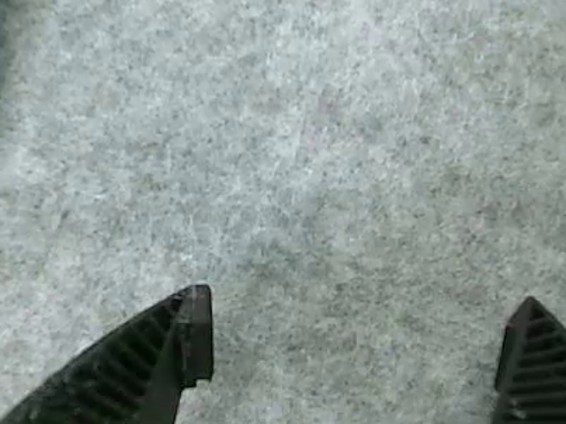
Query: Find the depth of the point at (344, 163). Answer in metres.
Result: It's roughly 0.144 meters from the lens.
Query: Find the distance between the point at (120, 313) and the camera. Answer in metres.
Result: Close to 0.140 meters.
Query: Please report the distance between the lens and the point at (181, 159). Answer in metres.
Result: Maybe 0.140 meters.
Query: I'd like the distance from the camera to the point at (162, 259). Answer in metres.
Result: Roughly 0.141 meters from the viewpoint.
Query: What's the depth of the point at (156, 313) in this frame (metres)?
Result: The point at (156, 313) sits about 0.115 meters away.
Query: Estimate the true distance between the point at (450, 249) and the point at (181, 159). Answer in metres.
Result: Somewhere around 0.063 meters.
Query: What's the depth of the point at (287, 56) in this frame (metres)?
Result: The point at (287, 56) sits about 0.141 meters away.
